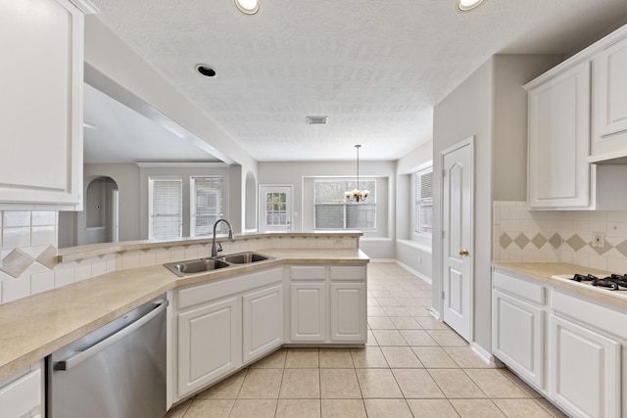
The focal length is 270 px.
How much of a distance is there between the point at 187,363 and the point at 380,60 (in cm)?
284

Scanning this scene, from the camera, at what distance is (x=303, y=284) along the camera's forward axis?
255cm

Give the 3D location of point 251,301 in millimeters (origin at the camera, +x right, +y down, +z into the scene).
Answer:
(-521, 779, 2240)

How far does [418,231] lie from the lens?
6344 mm

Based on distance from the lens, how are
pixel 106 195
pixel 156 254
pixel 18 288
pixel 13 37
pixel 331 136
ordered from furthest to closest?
pixel 106 195 → pixel 331 136 → pixel 156 254 → pixel 18 288 → pixel 13 37

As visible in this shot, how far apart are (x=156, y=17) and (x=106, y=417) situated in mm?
2352

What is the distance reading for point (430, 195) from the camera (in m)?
5.76

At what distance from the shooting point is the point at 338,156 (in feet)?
21.6

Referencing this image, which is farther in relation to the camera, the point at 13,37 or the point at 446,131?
the point at 446,131

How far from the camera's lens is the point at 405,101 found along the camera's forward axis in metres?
3.27

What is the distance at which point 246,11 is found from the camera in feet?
5.79

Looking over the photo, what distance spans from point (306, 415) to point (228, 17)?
275 centimetres

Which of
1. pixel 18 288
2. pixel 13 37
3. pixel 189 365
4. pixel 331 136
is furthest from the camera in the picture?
pixel 331 136

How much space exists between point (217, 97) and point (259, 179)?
13.8ft

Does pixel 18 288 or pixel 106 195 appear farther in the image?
pixel 106 195

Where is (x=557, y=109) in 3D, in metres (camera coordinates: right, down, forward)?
(1.84, -0.75, 2.02)

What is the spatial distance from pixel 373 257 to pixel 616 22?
5923 millimetres

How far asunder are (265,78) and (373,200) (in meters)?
5.30

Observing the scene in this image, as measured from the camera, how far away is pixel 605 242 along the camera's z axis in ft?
6.53

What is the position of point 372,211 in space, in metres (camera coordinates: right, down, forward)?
(1.64, 0.08, 7.41)

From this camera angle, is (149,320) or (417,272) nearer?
(149,320)

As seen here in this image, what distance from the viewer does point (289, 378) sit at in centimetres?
216

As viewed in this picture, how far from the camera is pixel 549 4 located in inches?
69.3
